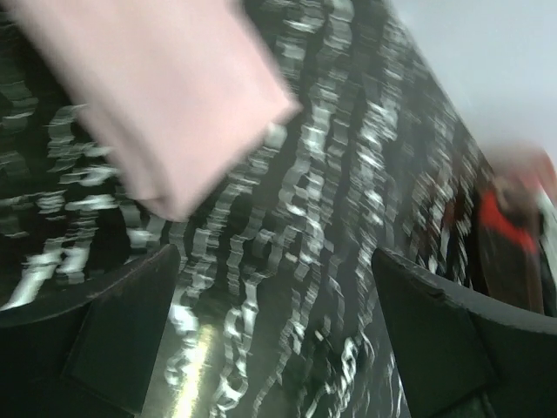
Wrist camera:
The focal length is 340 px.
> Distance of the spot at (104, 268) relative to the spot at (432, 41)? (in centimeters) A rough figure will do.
60
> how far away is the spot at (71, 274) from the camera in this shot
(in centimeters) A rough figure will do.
20
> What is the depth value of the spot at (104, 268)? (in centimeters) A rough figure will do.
22
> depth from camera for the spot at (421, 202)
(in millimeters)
541
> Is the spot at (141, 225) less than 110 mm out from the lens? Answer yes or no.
No
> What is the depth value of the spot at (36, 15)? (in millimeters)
185
